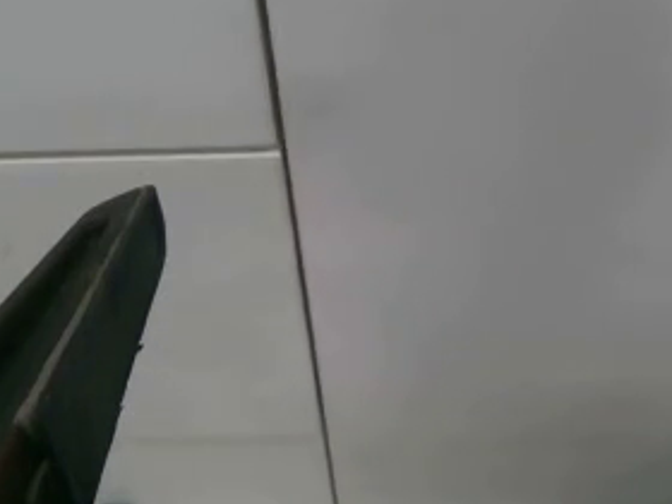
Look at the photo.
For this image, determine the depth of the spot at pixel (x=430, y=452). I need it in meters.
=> approximately 0.475 meters
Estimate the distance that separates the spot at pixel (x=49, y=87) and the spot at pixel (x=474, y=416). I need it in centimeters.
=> approximately 28.8 centimeters
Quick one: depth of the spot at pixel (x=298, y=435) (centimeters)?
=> approximately 45.0 centimeters
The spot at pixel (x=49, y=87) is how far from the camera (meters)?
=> approximately 0.245 meters
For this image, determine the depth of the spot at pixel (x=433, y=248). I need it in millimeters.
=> approximately 310 millimeters
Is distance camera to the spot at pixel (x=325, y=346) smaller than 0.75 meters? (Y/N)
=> Y
